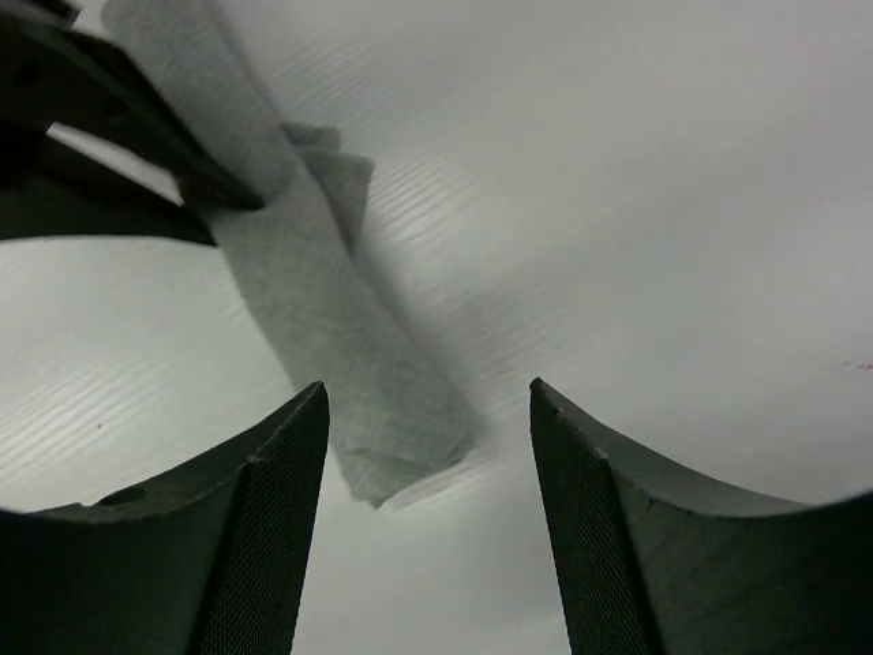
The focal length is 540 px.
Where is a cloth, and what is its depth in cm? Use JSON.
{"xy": [401, 422], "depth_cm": 21.5}
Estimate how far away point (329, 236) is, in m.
0.231
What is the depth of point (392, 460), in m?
0.216
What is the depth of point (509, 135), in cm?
23.6
